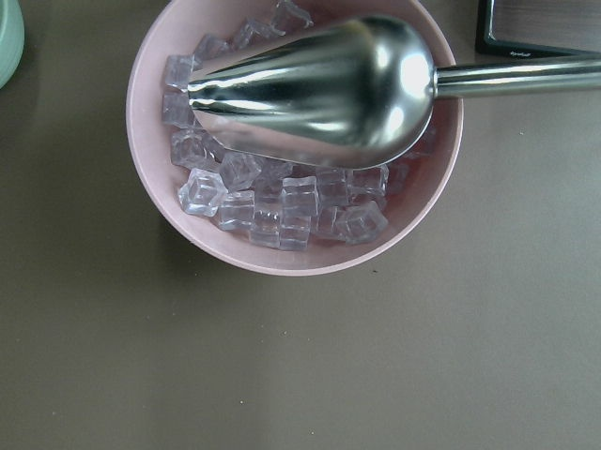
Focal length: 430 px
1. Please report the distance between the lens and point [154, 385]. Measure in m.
Approximately 0.340 metres
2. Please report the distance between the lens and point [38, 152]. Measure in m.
Approximately 0.356 metres
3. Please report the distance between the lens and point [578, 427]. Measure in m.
Approximately 0.336 metres
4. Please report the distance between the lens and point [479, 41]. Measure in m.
Approximately 0.357 metres
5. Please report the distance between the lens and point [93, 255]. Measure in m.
Approximately 0.349 metres
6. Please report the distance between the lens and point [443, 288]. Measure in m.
Approximately 0.346 metres
